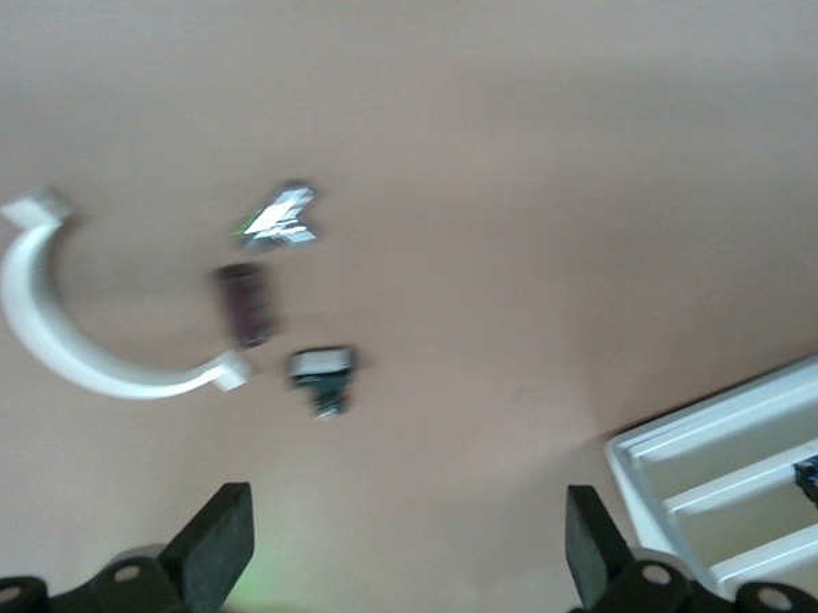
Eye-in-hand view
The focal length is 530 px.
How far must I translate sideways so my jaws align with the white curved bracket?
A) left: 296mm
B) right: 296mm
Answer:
A
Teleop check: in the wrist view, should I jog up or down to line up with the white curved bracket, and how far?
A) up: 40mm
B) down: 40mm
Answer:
A
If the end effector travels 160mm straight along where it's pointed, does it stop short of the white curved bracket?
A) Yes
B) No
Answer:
A
